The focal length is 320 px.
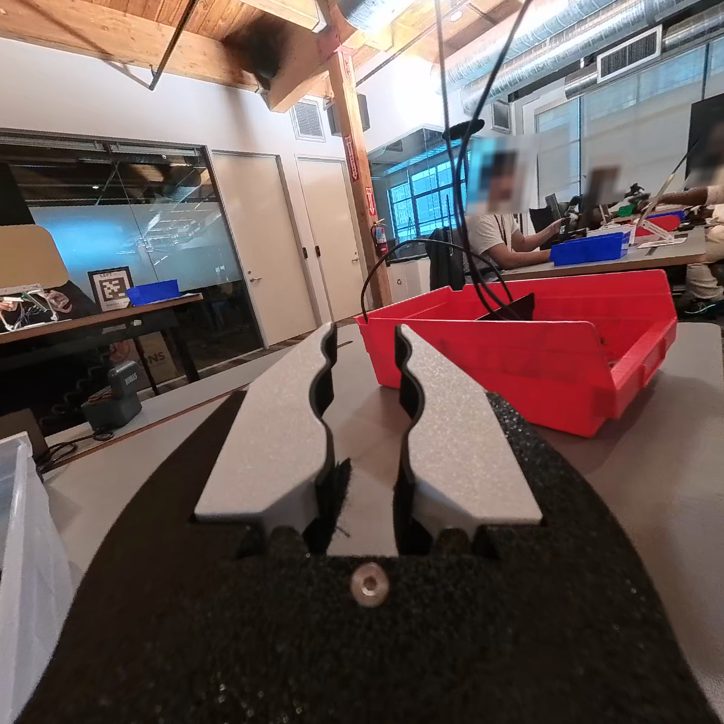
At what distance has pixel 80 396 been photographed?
145.0cm

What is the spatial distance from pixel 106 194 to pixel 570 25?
5.154 metres

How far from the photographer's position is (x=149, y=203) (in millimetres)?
3429

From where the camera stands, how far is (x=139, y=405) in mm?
562

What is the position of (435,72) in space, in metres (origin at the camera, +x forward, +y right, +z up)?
(4.271, 0.998, 3.839)

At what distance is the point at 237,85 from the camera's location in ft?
12.396

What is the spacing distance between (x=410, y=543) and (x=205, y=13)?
4.867 meters

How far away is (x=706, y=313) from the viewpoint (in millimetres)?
2354

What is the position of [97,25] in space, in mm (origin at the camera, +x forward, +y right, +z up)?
(2894, -2330, 2972)

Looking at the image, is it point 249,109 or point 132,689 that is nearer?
point 132,689

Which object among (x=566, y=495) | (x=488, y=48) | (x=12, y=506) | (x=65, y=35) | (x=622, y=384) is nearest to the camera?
(x=566, y=495)

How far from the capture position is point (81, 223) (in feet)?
10.086

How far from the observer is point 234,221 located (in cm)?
402.0

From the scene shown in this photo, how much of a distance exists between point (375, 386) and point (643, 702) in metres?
0.426

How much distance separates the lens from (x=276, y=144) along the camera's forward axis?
4258mm

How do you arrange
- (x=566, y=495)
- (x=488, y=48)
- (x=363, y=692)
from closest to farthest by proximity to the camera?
(x=363, y=692) → (x=566, y=495) → (x=488, y=48)

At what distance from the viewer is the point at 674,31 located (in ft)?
13.362

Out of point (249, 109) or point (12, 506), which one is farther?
point (249, 109)

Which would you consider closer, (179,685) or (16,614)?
(179,685)

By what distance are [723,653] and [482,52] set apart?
5.431 metres

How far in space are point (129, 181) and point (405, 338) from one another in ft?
14.257

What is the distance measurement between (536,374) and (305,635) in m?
0.275

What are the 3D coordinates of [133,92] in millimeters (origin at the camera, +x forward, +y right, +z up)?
(3189, -2215, 2623)
